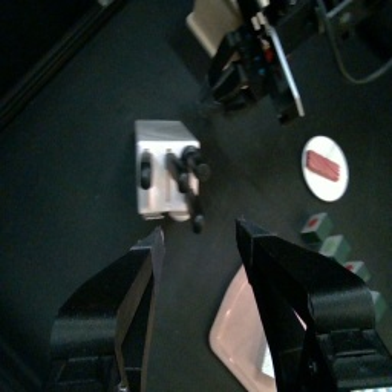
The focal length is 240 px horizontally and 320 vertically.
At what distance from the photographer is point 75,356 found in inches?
2.73

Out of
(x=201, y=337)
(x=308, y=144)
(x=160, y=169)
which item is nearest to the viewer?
(x=160, y=169)

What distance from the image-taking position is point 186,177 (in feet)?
0.740

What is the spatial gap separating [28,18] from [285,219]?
465 mm

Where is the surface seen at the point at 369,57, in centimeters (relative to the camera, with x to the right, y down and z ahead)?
(36.2, -22.1, 49.7)

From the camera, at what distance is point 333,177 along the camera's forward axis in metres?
0.436

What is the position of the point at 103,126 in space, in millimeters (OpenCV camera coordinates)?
(-146, -84, 375)

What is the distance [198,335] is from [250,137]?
0.261 meters

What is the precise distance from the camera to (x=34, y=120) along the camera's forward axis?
356 mm

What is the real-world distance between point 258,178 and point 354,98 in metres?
0.253

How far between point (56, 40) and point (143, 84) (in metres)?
0.143

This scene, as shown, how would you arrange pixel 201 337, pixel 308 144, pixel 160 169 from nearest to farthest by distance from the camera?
pixel 160 169 < pixel 201 337 < pixel 308 144

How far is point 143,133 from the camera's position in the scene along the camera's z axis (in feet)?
0.945

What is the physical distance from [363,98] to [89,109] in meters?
0.519

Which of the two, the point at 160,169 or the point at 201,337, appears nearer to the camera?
the point at 160,169

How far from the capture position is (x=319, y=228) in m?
0.386

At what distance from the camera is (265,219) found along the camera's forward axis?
407mm

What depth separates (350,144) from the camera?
46.1 cm

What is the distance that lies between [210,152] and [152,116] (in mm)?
105

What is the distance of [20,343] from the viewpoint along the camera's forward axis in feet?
1.030

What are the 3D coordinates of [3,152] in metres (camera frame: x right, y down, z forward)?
(-0.278, -0.049, 0.343)

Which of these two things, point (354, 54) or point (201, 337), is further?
point (354, 54)

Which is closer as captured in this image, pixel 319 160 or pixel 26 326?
pixel 26 326
